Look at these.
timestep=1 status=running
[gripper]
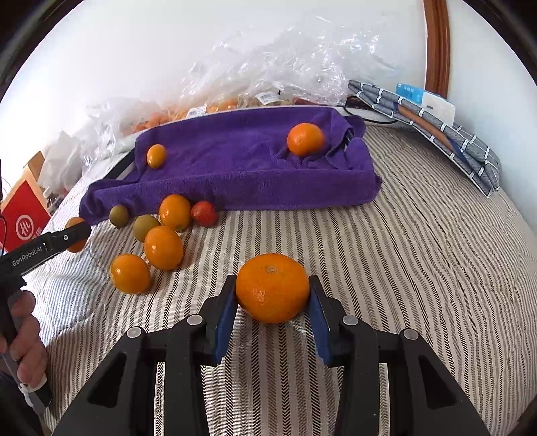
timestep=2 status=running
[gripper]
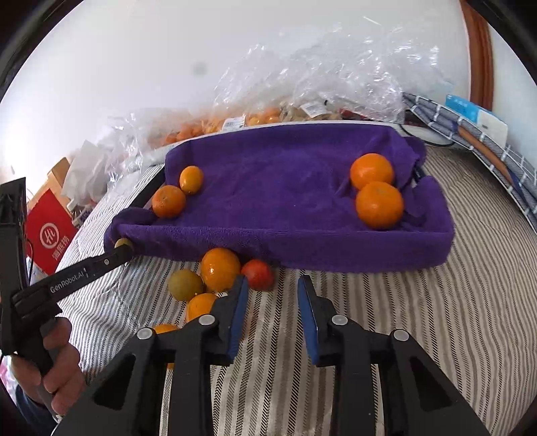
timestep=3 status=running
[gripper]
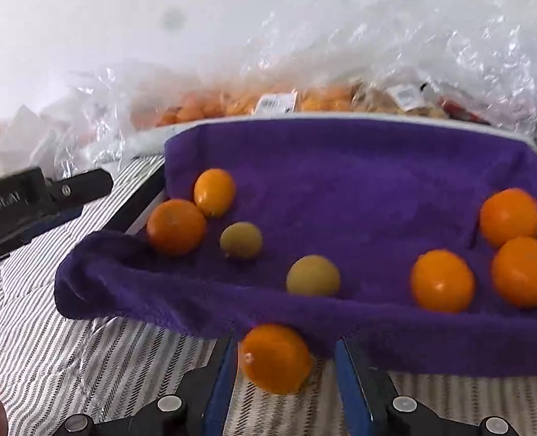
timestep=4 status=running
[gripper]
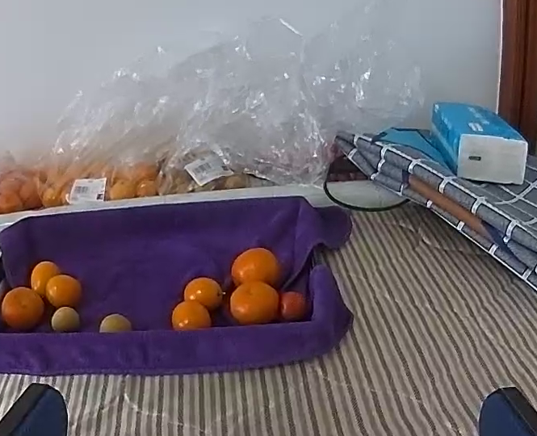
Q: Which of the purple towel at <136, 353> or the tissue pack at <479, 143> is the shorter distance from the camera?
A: purple towel
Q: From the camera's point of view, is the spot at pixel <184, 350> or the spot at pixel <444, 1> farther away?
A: spot at pixel <444, 1>
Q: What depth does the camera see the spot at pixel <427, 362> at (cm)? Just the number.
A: 36.5
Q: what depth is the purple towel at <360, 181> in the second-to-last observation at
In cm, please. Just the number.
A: 24.5
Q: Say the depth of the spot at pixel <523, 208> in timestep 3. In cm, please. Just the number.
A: 14.5
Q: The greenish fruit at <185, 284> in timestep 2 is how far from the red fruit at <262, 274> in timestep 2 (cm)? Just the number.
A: 5.9
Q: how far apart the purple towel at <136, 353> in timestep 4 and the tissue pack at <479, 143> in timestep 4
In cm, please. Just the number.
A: 42.6
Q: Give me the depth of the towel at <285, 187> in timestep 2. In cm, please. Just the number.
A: 21.8
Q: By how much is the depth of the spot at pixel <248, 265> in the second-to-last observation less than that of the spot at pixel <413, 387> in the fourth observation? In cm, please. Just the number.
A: 15.1
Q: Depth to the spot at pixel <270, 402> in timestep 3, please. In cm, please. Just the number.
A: 12.9
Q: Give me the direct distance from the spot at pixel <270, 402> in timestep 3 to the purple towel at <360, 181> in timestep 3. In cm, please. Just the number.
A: 17.9
